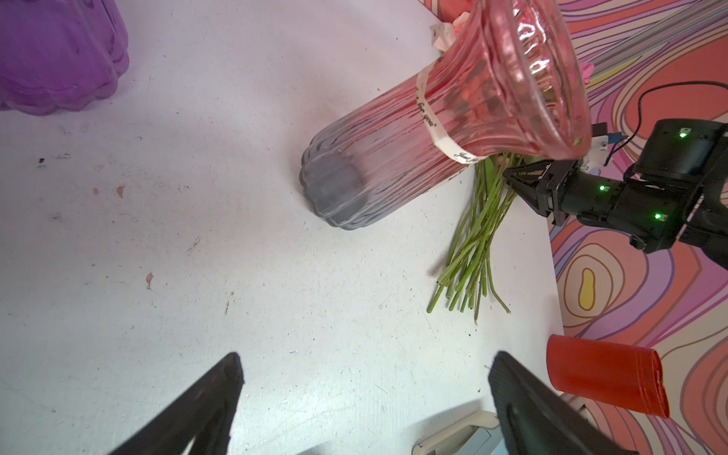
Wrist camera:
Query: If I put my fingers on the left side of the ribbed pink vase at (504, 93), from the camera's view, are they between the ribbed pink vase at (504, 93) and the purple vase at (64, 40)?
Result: Yes.
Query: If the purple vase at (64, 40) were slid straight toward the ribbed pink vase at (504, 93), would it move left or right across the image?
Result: Right.
